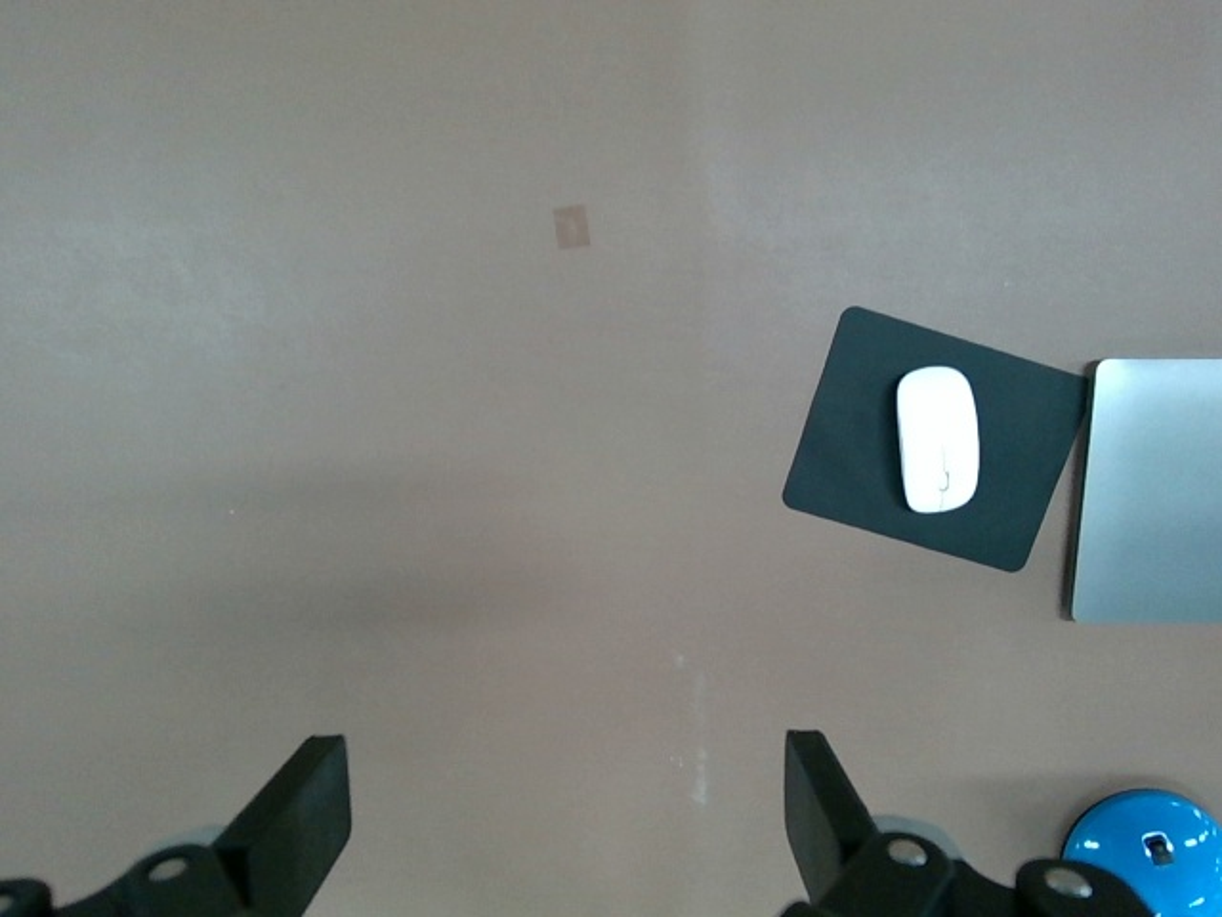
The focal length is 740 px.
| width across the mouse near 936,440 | 6.0 cm |
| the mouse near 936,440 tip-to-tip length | 11.1 cm |
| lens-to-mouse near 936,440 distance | 55.4 cm |
